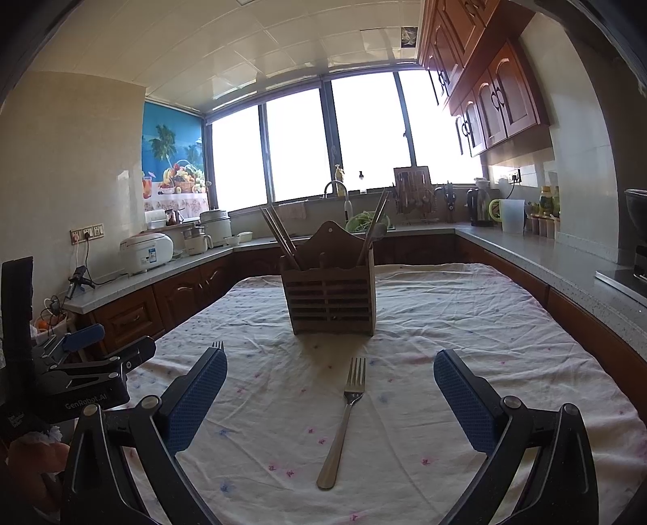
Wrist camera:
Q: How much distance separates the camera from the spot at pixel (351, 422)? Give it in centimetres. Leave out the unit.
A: 22.3
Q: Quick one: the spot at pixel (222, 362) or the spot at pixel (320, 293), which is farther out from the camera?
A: spot at pixel (320, 293)
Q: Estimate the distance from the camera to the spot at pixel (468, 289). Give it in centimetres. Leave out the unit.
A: 51.6
